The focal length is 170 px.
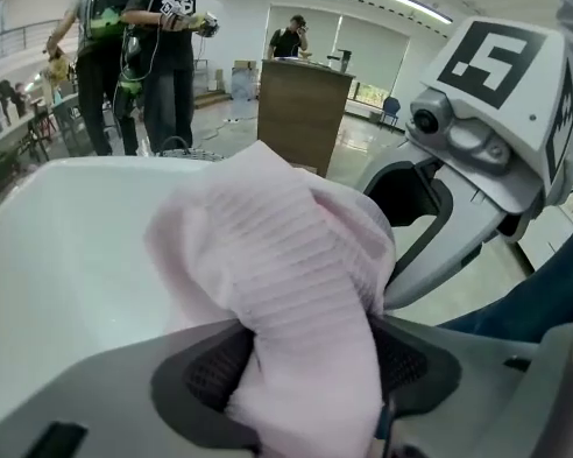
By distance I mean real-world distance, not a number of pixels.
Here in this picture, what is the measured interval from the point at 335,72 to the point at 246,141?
4.616 ft

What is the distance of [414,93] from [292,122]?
495.2 centimetres

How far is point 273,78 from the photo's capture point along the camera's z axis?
0.76 metres

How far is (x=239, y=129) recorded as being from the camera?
2.13m

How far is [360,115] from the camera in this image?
12.951 feet

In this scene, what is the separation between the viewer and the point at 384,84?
3382 millimetres

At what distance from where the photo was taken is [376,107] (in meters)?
3.78

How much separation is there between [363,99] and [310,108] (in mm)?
4539

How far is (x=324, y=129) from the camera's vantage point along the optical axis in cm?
90.1

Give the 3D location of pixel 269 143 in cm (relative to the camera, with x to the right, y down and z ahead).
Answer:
(-10.9, -51.5, 101.4)

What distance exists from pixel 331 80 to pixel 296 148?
41.9 cm

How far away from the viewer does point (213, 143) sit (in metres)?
1.78

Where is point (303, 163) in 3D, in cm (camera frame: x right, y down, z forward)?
(10.0, -40.8, 105.7)

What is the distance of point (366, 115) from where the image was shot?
3.89 metres

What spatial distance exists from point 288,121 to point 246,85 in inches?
158.23

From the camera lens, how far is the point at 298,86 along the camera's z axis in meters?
0.77

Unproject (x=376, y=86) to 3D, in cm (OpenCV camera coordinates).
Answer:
(223.7, -375.8, 349.6)
